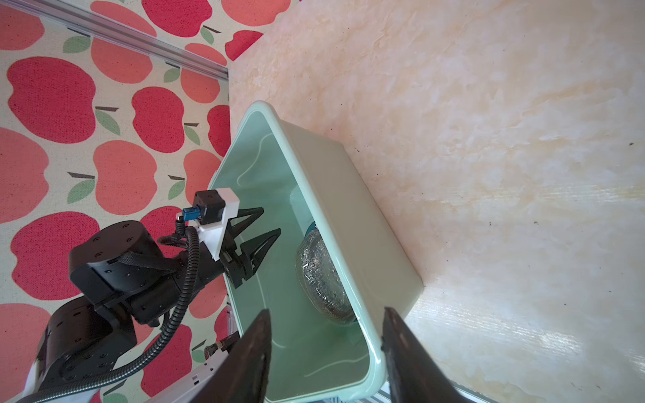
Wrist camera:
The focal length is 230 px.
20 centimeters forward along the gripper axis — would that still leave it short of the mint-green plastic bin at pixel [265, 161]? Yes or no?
yes
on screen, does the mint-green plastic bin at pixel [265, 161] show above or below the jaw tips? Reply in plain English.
In the camera image, the mint-green plastic bin at pixel [265, 161] is above the jaw tips.
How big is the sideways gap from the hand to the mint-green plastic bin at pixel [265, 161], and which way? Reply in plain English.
Just about 11.4 centimeters left.
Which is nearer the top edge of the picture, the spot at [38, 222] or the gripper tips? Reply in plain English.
The spot at [38, 222] is nearer the top of the picture than the gripper tips.
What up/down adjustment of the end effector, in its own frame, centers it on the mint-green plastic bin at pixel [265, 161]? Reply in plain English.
Move 5.1 centimeters down.
